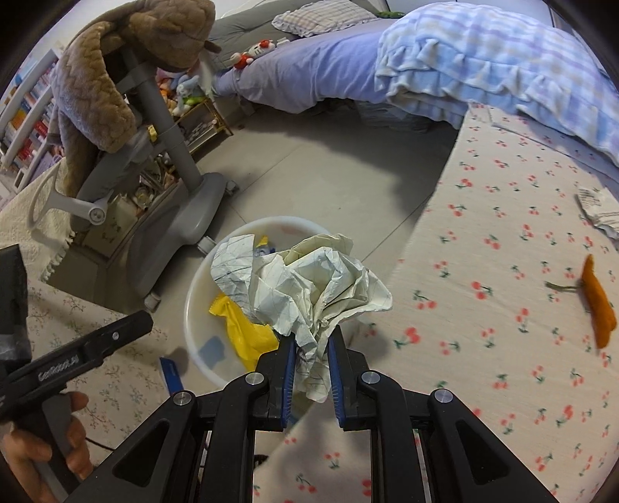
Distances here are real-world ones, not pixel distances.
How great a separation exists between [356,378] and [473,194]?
20.1cm

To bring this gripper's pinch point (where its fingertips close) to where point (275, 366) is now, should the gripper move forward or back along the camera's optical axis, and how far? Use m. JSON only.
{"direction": "back", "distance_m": 0.043}

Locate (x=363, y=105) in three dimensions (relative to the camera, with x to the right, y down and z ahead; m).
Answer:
(0.193, -0.619, 0.710)

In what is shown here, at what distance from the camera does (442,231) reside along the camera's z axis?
17.4 centimetres

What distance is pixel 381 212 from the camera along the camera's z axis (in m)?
0.595

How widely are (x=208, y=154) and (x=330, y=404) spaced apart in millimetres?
1593

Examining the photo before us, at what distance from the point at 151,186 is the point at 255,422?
5.291ft

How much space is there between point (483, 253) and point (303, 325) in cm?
15.2

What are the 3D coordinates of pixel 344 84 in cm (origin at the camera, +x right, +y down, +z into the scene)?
(9.1, -52.4, 51.1)

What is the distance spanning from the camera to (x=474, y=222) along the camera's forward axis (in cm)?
16.5

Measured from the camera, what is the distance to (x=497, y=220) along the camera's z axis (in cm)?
15.7

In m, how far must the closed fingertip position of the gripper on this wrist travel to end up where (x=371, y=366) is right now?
0.052

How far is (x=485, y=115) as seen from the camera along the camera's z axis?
209 millimetres

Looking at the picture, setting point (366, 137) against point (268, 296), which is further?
point (366, 137)

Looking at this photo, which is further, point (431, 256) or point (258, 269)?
point (431, 256)

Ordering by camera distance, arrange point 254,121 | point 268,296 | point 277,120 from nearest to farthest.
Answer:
point 268,296 → point 277,120 → point 254,121

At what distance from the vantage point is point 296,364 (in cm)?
11.5

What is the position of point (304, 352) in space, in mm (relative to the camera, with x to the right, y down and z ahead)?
(-4, 38, 110)

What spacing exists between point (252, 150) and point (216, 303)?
103.5cm

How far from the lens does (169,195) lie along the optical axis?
1244 millimetres

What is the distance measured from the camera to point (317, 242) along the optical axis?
0.386 ft

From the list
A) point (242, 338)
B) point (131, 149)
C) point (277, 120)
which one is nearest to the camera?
point (242, 338)

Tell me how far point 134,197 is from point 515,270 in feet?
5.647

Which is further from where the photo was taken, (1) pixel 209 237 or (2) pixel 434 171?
(1) pixel 209 237

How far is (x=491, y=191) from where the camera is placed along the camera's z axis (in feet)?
0.557

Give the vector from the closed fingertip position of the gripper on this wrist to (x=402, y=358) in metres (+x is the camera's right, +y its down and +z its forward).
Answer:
(0.060, 0.021, 0.014)

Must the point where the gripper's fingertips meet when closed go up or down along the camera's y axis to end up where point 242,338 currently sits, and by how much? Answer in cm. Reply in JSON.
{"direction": "down", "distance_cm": 3.0}
